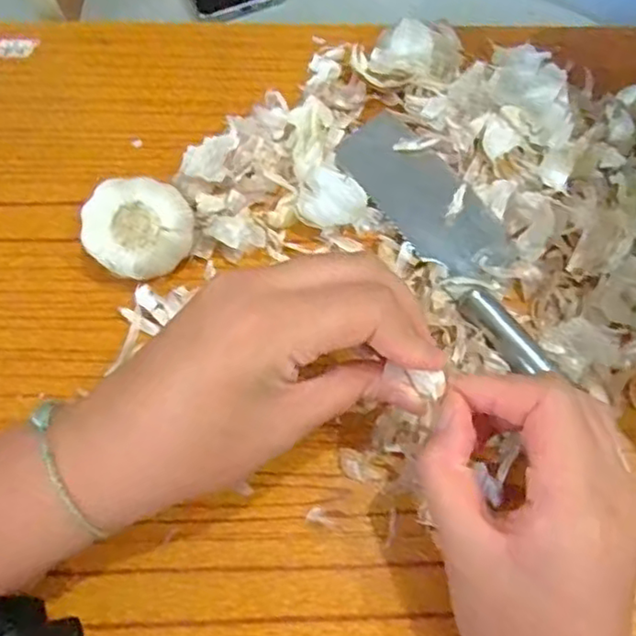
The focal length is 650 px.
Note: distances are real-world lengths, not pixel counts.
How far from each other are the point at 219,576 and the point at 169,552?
0.027 m

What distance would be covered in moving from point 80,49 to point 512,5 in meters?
0.331

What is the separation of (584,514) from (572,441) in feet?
0.081

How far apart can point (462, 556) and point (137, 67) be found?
36.0 centimetres

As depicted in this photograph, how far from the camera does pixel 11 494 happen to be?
25.1 centimetres

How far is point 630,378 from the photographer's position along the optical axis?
1.073ft

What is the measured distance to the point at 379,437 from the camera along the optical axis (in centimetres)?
32.3

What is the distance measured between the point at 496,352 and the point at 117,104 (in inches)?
11.28

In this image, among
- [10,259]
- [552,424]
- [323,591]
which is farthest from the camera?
[10,259]

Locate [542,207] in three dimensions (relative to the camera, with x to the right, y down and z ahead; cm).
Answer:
(12.4, -6.1, 34.6)

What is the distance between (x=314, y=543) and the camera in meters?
0.312

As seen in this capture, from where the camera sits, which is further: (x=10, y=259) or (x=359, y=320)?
(x=10, y=259)

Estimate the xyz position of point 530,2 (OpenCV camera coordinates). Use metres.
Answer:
(0.171, -0.253, 0.495)

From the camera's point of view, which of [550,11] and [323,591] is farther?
[550,11]

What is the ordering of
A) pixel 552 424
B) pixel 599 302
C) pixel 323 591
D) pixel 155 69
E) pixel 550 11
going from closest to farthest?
pixel 552 424 → pixel 323 591 → pixel 599 302 → pixel 155 69 → pixel 550 11

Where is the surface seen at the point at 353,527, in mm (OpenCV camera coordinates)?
(18, 100, 312)

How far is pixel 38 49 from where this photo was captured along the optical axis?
0.441m

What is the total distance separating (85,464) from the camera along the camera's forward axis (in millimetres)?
247

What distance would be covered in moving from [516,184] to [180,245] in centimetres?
19.4

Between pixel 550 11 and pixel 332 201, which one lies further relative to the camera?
pixel 550 11

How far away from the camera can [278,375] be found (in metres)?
0.236

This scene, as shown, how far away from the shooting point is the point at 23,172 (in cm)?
40.3

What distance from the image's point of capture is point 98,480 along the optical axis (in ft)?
0.815
